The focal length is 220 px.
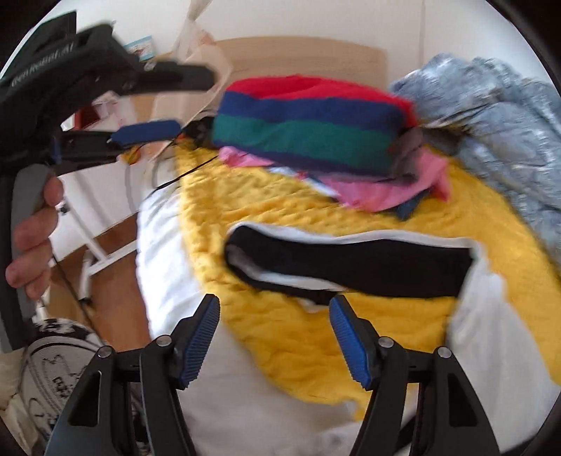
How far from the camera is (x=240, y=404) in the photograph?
15.6cm

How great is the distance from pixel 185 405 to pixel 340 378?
0.499ft

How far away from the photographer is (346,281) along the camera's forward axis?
0.21 metres

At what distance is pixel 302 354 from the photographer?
6.70 inches

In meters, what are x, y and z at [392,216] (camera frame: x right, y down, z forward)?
(0.167, -0.036, 0.271)

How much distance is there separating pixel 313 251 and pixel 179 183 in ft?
0.99

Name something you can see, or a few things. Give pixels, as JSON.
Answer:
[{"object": "wooden floor", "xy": [116, 267]}]

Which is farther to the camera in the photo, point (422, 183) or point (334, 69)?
point (334, 69)

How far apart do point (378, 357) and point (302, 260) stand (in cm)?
16.7

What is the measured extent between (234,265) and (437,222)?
1.001 feet

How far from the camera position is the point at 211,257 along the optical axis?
246 millimetres

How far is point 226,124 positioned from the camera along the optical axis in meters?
0.29

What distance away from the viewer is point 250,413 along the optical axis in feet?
0.49

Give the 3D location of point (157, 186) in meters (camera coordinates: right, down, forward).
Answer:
(-0.249, -0.120, 0.404)

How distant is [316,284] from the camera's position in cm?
21.5

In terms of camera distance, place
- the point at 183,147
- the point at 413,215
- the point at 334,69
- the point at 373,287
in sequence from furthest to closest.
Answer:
the point at 334,69
the point at 183,147
the point at 413,215
the point at 373,287

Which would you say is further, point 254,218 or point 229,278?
point 254,218

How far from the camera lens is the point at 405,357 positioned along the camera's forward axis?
0.201 ft
